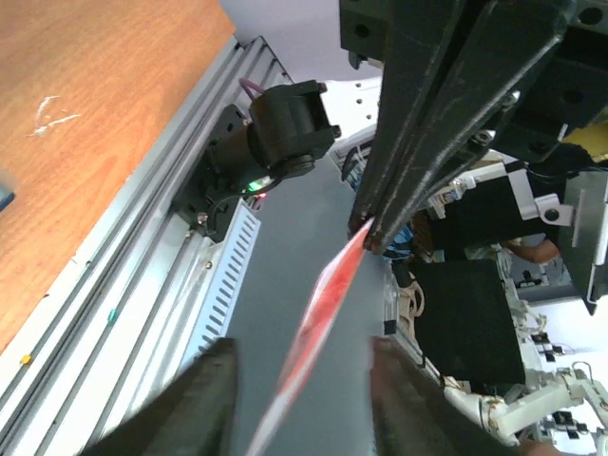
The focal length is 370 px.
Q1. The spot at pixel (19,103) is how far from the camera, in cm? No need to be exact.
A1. Its depth is about 28 cm.

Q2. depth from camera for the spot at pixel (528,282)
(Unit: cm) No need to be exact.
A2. The spot at pixel (528,282) sits about 331 cm away.

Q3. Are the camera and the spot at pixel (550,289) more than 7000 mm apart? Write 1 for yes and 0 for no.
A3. 0

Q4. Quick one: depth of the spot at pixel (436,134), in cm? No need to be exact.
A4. I'd say 11 cm.

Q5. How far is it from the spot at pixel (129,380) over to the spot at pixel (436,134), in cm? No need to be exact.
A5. Close to 30 cm.

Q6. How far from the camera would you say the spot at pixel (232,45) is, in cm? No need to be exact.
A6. 56 cm or so.

